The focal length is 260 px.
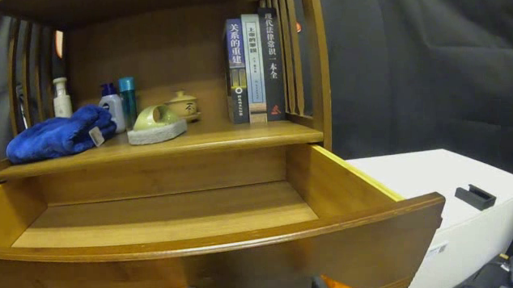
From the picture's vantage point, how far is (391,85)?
113.1 centimetres

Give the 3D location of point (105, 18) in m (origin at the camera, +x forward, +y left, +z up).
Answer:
(0.582, 0.417, 0.431)

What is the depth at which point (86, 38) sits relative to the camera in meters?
0.593

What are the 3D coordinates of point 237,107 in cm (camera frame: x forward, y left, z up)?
(52.6, 3.7, 8.4)

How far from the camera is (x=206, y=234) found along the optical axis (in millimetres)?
330

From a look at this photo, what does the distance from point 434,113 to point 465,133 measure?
192mm

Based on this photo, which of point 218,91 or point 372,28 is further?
point 372,28

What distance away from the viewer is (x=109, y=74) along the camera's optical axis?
63.3 cm

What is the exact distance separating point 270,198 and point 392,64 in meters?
1.087

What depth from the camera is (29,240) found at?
288mm

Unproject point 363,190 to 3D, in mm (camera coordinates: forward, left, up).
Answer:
(231, -101, -48)

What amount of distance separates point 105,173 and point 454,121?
1.282 m

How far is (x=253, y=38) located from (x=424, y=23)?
109.1cm

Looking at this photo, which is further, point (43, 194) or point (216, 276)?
point (43, 194)

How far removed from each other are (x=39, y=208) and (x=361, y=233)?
55.7cm

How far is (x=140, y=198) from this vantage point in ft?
1.489

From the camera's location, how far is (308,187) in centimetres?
38.8

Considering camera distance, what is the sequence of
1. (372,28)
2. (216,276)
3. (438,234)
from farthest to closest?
(372,28)
(438,234)
(216,276)

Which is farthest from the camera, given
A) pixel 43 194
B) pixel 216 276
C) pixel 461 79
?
pixel 461 79

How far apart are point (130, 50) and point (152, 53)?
0.221 ft

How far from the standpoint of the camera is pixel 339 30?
3.414 feet

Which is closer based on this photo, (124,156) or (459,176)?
(124,156)

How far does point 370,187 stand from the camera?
0.218m
